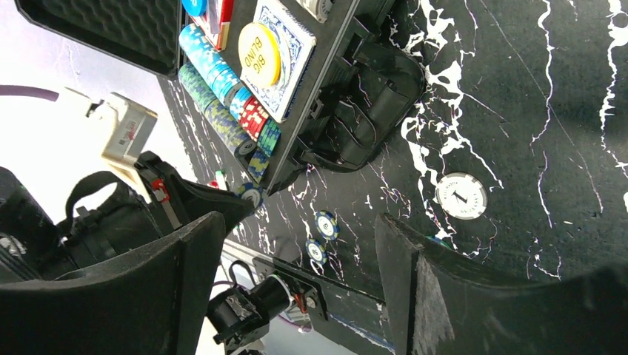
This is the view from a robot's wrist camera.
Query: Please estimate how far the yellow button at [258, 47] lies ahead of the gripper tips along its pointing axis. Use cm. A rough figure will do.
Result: Around 16 cm to go.
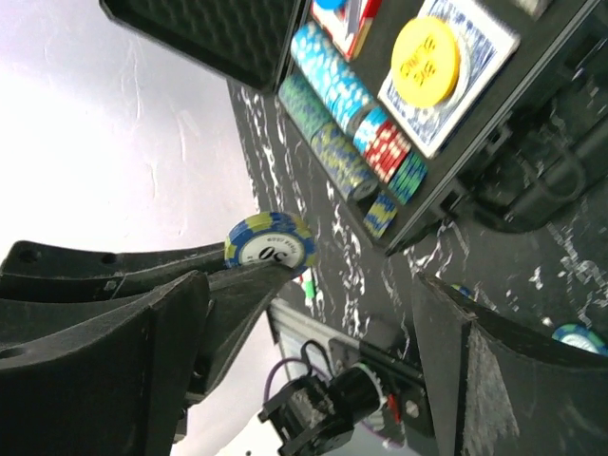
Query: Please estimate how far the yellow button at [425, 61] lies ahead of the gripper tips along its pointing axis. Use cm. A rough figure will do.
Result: Around 15 cm to go.
